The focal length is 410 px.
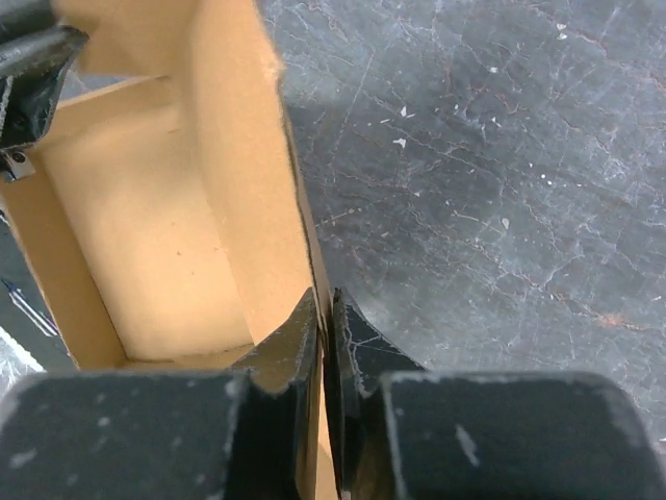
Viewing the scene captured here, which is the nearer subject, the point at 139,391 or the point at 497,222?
the point at 139,391

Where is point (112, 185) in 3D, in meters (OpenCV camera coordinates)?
(-0.185, -0.055, 0.340)

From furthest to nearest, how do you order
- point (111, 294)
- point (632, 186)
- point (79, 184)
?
point (111, 294) → point (79, 184) → point (632, 186)

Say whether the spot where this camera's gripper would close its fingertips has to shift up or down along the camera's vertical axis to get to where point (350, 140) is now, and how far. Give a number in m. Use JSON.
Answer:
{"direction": "up", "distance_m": 0.113}

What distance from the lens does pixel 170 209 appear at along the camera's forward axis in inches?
13.59

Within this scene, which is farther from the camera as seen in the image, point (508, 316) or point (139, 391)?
point (508, 316)

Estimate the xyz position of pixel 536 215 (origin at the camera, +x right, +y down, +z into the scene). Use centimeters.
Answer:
(16.8, -3.0, 33.4)

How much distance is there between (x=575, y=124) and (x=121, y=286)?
1.328 ft

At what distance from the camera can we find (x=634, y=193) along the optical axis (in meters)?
0.315

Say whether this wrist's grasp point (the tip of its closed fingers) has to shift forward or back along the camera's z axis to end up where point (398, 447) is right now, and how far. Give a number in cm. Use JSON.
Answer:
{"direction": "back", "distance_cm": 11.7}

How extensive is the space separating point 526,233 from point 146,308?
1.113 feet

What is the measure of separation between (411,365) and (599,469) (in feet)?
0.163

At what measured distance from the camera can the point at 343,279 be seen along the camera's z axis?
1.249 feet

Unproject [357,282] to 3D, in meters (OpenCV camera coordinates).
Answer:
(0.023, 0.029, 0.379)

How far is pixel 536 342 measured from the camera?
35.6cm

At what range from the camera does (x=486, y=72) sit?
0.320 meters

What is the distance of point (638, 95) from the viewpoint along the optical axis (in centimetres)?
30.1

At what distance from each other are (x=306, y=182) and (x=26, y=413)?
34.5 centimetres

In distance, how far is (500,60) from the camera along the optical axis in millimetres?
316

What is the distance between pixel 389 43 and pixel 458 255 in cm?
18.6

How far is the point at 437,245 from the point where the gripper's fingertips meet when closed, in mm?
228

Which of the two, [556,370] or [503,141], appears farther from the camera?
[556,370]

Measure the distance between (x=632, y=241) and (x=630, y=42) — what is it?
149 millimetres

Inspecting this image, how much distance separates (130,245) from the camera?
1.157 ft

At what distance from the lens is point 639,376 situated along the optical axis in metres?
0.343

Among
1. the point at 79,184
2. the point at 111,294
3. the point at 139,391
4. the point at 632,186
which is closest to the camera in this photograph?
the point at 139,391

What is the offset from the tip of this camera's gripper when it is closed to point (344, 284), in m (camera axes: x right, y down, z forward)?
(0.013, 0.015, 0.232)
